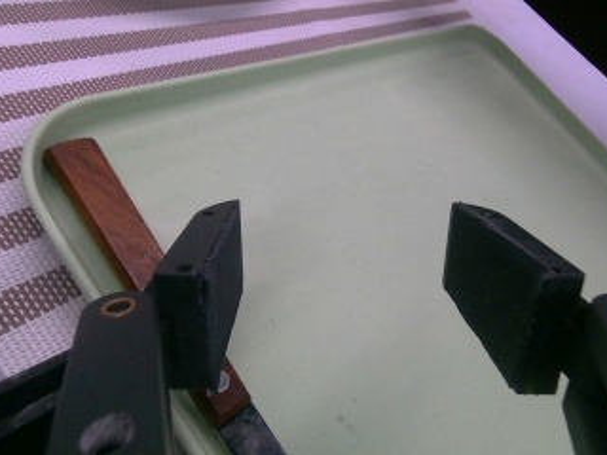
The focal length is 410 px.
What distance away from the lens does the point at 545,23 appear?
1.615 ft

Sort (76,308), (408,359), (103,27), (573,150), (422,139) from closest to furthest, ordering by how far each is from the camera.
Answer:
(76,308)
(408,359)
(103,27)
(422,139)
(573,150)

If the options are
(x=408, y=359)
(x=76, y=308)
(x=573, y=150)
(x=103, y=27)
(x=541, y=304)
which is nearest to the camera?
(x=541, y=304)

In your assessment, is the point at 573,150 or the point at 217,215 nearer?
the point at 217,215

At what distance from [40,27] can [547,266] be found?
0.653 feet

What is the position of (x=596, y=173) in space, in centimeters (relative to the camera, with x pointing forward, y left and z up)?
(32.9, -23.6, 4.4)

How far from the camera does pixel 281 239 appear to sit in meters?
0.161

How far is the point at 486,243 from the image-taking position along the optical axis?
0.087m

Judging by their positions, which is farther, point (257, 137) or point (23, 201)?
point (257, 137)

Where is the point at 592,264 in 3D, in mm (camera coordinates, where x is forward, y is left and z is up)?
(256, -181, -23)

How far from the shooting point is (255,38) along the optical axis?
0.227 m

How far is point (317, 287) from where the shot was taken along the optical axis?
0.158 metres

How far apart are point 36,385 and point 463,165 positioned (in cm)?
23.9

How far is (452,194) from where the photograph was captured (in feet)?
0.748

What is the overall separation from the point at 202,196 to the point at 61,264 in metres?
0.052

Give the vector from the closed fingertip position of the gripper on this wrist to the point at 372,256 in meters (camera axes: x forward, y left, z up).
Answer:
(0.066, -0.020, -0.011)

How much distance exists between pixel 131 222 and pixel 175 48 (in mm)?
109

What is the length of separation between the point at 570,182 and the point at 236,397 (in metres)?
0.293

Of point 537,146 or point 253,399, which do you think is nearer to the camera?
point 253,399

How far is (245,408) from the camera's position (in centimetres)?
12.0

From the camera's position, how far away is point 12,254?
121 millimetres

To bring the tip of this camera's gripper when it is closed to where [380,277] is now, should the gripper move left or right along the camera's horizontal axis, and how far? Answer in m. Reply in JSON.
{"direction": "right", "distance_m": 0.023}

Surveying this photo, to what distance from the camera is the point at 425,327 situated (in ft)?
0.563

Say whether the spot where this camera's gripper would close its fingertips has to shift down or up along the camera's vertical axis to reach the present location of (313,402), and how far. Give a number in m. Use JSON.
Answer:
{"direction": "down", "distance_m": 0.055}

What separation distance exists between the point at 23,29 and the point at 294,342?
0.532 feet

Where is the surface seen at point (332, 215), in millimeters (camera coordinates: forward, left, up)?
(180, -13, 5)

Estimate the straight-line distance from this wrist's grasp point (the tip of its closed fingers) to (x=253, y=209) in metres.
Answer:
0.060
